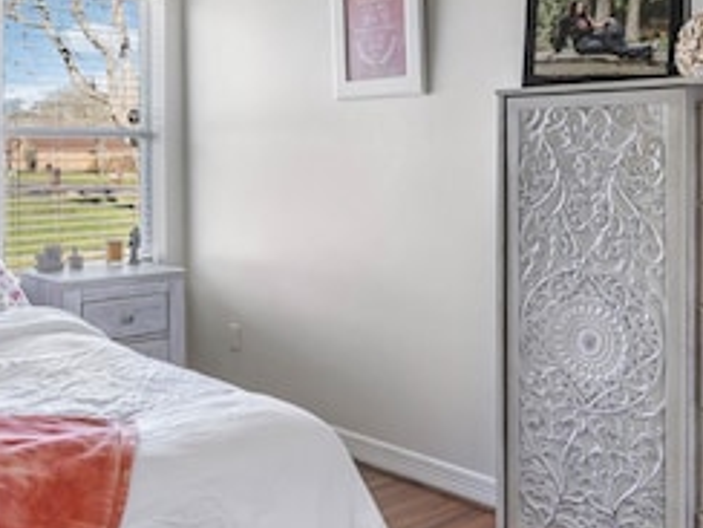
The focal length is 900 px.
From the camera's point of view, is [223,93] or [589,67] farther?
[223,93]

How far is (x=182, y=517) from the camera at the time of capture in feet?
6.47

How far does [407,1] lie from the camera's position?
349cm

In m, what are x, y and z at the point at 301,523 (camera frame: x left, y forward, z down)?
(0.13, 2.20, 0.59)

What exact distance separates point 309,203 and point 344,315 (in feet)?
1.64

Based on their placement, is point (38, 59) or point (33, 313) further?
point (38, 59)

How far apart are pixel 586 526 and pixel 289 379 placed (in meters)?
1.69

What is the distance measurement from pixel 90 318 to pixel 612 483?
2.11 meters

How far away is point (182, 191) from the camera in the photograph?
4557 millimetres

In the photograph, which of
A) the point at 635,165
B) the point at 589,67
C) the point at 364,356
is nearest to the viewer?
the point at 635,165

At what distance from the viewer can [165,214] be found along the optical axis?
451 centimetres

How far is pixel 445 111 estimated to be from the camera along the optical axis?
351 centimetres

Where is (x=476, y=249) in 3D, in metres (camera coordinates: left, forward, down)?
(-0.43, 3.47, -0.07)

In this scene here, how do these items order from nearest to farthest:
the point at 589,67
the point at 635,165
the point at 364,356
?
the point at 635,165 → the point at 589,67 → the point at 364,356

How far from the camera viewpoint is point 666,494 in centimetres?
262

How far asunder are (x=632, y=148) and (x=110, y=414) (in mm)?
1521

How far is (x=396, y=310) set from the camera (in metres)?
3.76

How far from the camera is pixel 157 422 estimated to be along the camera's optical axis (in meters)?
2.19

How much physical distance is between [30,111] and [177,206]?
36.2 inches

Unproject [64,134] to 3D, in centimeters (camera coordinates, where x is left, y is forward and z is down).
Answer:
(136, 411, -61)

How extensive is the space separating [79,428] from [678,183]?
1.61 metres

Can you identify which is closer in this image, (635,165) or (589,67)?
(635,165)

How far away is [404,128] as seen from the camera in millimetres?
3636
